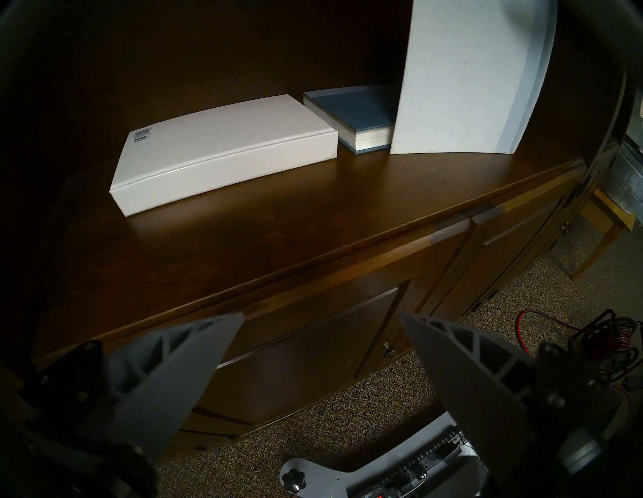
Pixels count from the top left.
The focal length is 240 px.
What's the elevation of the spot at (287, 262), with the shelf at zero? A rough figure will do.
About 0 centimeters
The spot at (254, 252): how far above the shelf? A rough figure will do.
About 0 centimeters
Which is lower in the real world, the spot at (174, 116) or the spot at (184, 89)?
The spot at (174, 116)
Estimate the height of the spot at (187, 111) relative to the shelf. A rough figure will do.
About 3 centimeters
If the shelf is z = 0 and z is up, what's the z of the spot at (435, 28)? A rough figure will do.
About 14 centimeters
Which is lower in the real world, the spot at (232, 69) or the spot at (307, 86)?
The spot at (307, 86)
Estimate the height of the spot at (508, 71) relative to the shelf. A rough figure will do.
About 11 centimeters
